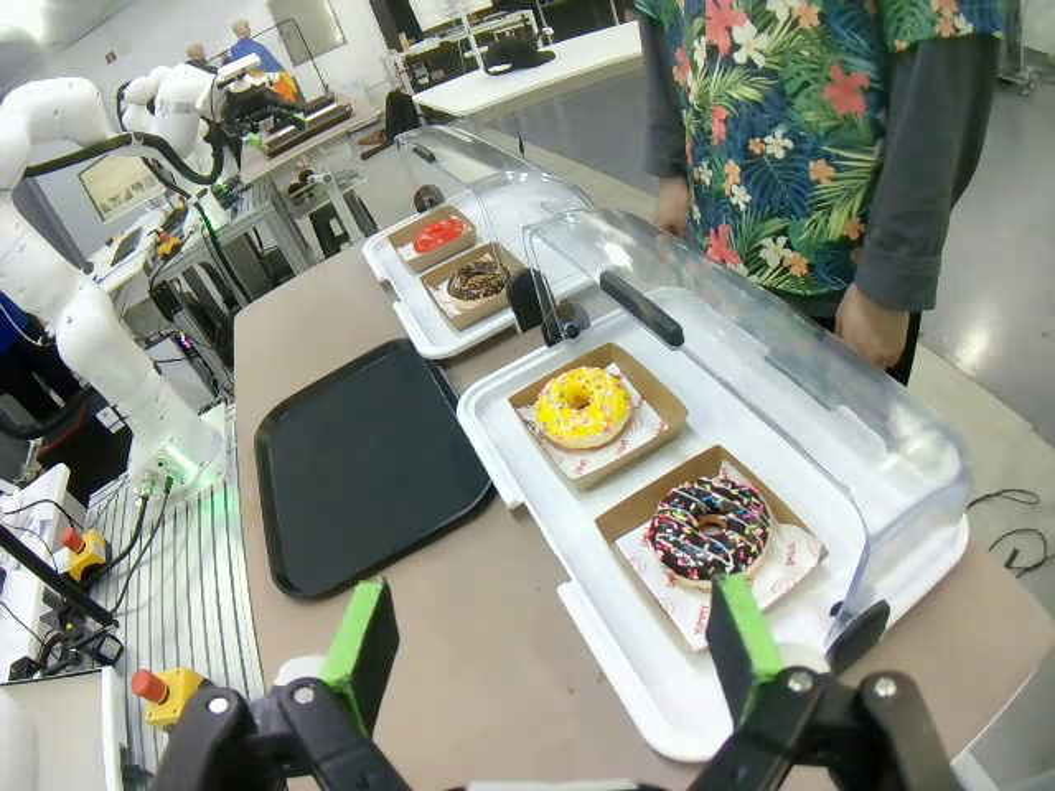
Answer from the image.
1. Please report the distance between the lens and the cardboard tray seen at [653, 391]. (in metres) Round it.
0.57
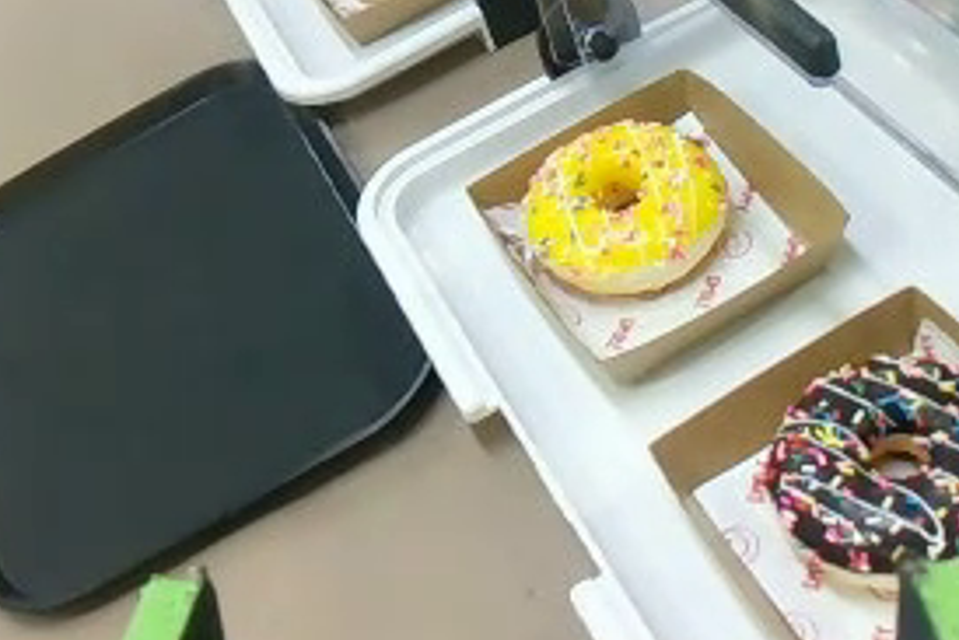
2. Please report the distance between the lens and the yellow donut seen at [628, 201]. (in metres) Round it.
0.59
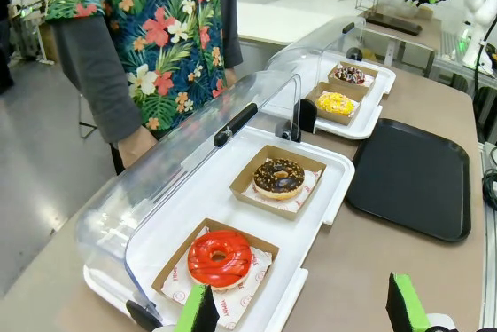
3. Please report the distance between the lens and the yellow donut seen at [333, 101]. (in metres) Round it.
0.78
